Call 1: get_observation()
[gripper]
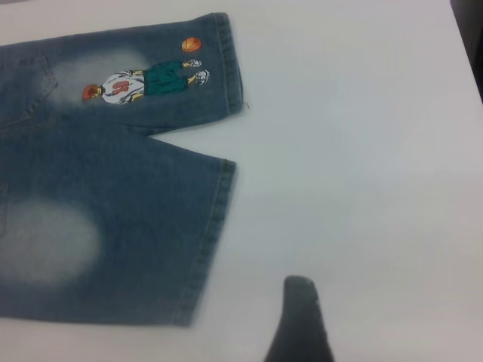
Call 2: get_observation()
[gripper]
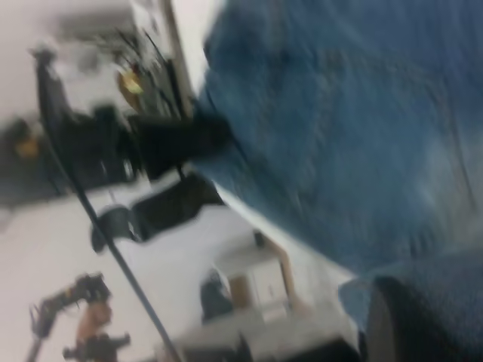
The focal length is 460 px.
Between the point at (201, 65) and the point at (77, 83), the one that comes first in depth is the point at (201, 65).
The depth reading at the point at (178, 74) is 168.5 cm.
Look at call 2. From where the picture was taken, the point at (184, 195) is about 238.3 cm away.
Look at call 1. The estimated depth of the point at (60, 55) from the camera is 64.3 cm.
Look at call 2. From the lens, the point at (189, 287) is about 367.6 cm away.
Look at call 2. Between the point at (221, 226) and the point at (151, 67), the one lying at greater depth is the point at (221, 226).
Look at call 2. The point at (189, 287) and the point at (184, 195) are 150.8 cm apart.
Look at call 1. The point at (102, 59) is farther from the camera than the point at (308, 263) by 19.3 cm.
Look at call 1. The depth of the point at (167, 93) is 58.2 cm.
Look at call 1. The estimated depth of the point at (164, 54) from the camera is 61.4 cm.
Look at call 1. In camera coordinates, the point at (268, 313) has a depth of 42.8 cm.
